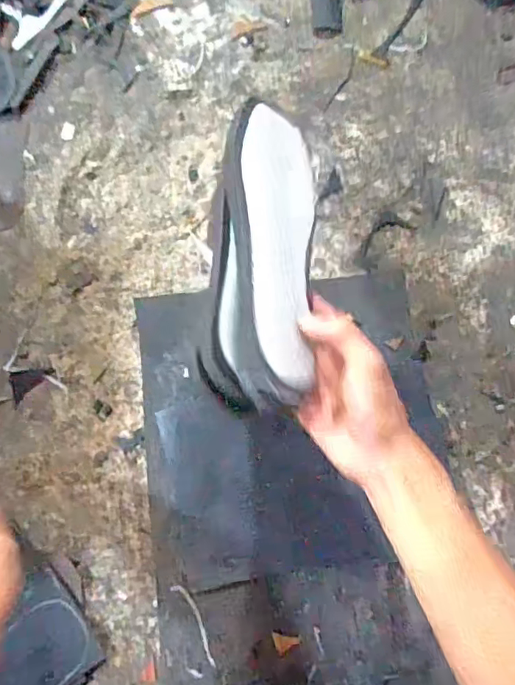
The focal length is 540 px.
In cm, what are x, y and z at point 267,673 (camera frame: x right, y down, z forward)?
(0.9, 30.8, 50.0)

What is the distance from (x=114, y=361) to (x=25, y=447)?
0.128 meters

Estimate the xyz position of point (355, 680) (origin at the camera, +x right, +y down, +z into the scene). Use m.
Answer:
(0.090, 0.312, 0.501)

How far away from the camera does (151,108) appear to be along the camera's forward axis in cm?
64.1

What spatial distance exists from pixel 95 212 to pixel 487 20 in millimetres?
529

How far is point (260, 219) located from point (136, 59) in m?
0.390

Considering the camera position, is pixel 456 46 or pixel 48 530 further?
pixel 456 46

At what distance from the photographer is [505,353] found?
58.9 centimetres

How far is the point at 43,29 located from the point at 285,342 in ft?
1.791

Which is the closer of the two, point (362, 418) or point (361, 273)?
point (362, 418)

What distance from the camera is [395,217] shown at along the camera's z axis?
62.3 cm

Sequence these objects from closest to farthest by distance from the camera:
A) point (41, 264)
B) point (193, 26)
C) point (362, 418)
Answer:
point (362, 418)
point (41, 264)
point (193, 26)

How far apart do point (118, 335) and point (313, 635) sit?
0.360m

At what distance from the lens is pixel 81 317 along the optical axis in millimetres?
585

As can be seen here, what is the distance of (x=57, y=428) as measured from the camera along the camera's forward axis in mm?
561

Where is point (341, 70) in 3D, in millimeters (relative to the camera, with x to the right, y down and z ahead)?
(98, -324, 656)

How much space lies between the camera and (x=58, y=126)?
62.3cm

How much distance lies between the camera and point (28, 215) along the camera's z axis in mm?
594

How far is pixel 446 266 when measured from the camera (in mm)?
612

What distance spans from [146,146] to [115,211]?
0.286 feet

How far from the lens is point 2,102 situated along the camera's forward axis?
0.621 meters

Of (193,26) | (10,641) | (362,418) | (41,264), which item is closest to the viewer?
(362,418)
